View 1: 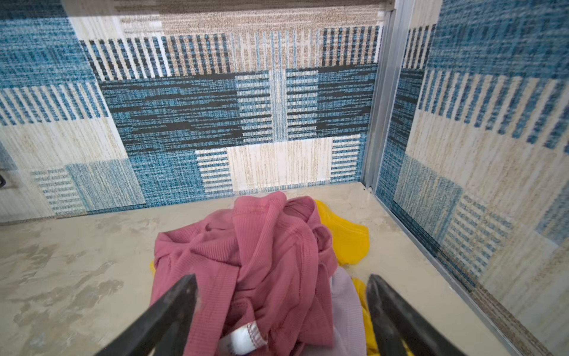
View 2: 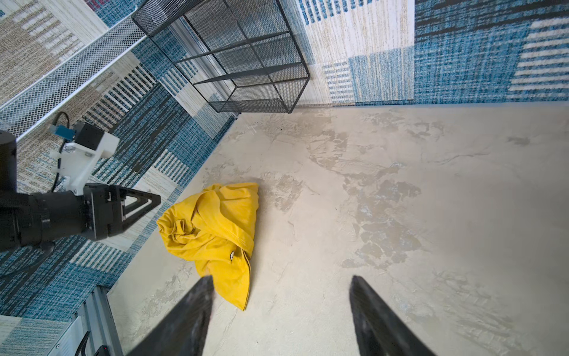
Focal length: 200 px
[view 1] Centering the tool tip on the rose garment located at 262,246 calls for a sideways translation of 1.5 cm to the left.
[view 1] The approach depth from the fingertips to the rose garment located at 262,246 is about 7.0 cm.
